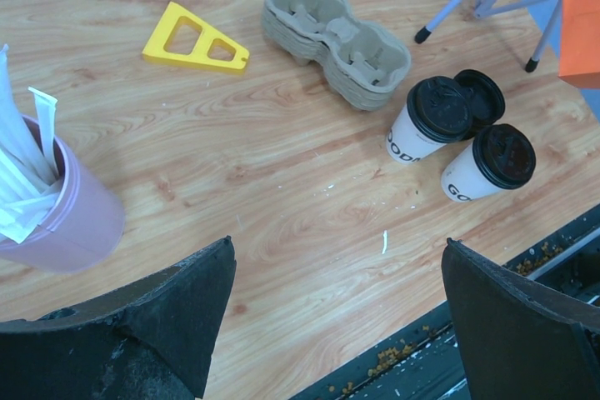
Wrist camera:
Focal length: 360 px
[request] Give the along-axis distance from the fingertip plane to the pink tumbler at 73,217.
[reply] Counting only the direction the gripper points, the pink tumbler at 73,217 is ahead of the jaw tips by 3.6 inches.
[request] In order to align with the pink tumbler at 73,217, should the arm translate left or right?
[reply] To line up with the pink tumbler at 73,217, the gripper must shift left.
